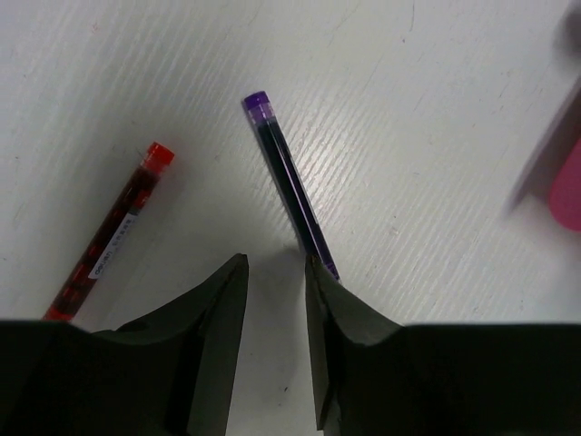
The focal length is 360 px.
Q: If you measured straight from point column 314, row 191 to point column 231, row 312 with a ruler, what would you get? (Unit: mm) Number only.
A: 68
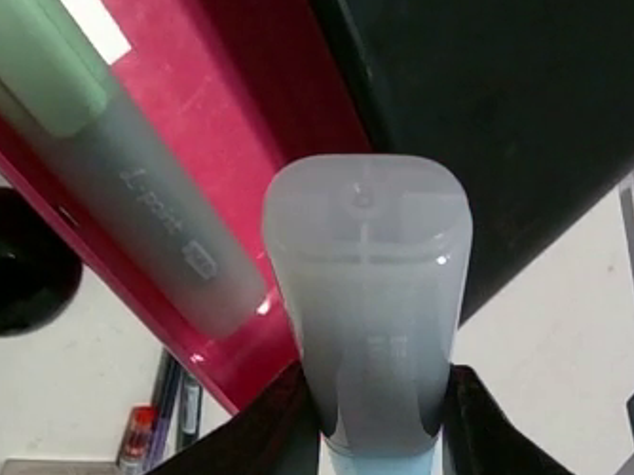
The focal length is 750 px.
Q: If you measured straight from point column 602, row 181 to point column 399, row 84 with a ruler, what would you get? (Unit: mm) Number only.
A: 86
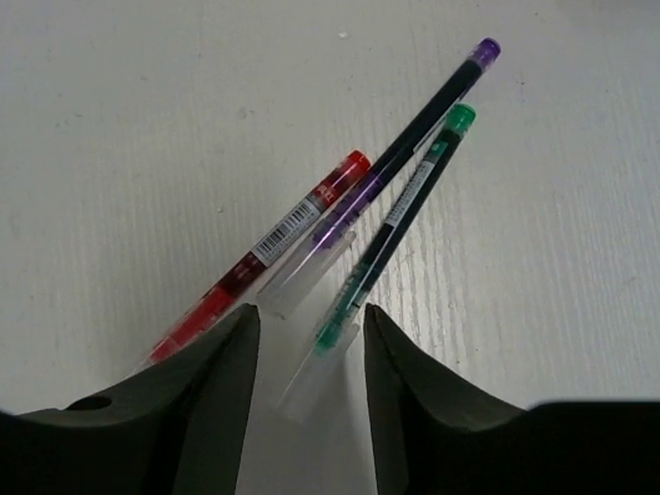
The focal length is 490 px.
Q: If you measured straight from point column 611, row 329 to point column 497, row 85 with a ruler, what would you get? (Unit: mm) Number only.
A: 112
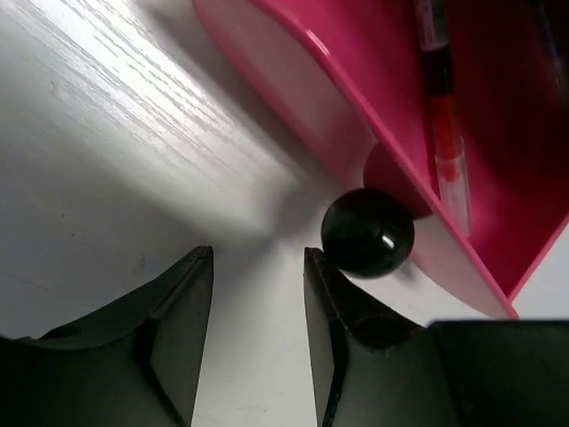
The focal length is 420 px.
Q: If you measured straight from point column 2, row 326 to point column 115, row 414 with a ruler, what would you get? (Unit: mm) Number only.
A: 85
